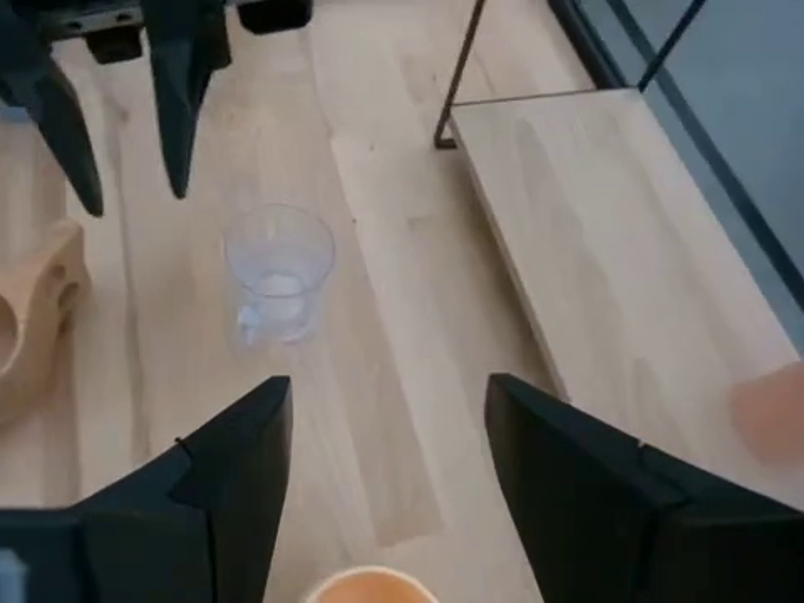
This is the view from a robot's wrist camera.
Operator: Moving the cup the least distance sideways to touch a side border, which border, right or left, would it touch?
Robot: left
Operator: If the cup were removed, would the number of items to the left of the gripper, from the camera's view, go down?
Robot: yes
